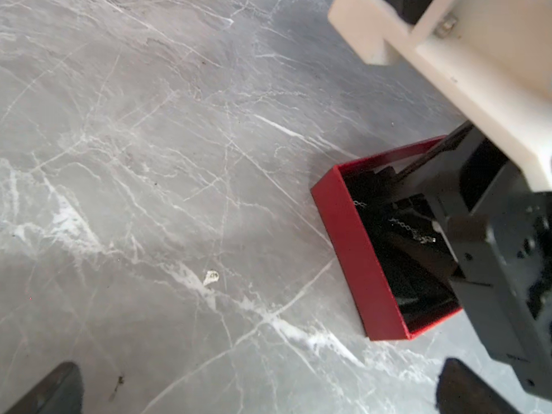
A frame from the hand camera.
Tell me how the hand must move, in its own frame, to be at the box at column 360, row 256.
48 millimeters right, 33 millimeters down, 85 millimeters forward
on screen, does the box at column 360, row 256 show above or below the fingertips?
above
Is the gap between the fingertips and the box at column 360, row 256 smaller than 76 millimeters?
nope
